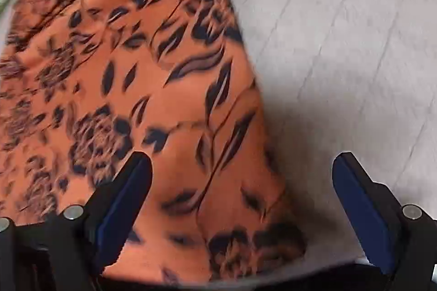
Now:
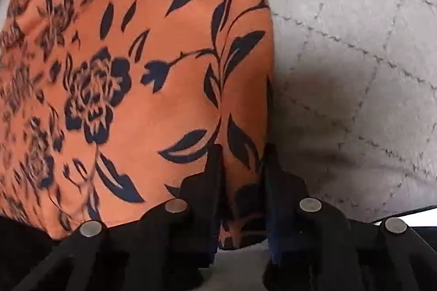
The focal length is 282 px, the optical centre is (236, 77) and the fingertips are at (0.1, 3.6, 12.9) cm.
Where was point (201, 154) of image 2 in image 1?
[193, 208]
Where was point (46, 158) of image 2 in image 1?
[49, 197]
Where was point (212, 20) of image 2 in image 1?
[206, 97]
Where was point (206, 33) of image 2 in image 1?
[201, 108]
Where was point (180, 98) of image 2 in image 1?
[177, 161]
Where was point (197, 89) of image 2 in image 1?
[192, 155]
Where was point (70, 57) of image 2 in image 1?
[73, 106]
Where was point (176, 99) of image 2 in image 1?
[173, 162]
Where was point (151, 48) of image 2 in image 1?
[151, 115]
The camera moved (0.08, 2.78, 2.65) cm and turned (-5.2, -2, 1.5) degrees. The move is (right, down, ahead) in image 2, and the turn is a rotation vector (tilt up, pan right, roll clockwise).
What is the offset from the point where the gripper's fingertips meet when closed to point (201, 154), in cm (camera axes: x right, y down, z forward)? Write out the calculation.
Same point in image 1: (193, 208)
Lens distortion: too large to triangulate
Depth: about 12.3 cm
Right of the camera: about -1.6 cm
Down from the camera: about 3.5 cm
From the fingertips = (right, down, depth) - fingertips = (-1.6, 3.5, 12.3) - (0.1, 3.6, 12.9) = (-1.7, -0.1, -0.6) cm
Between the fingers? yes
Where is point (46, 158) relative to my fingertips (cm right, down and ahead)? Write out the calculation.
Same point in image 1: (49, 197)
Lens distortion: too large to triangulate
Depth: about 20.0 cm
Right of the camera: about -16.9 cm
Down from the camera: about 7.2 cm
From the fingertips = (right, down, depth) - fingertips = (-16.9, 7.2, 20.0) - (0.1, 3.6, 12.9) = (-17.0, 3.6, 7.1) cm
Between the fingers? no
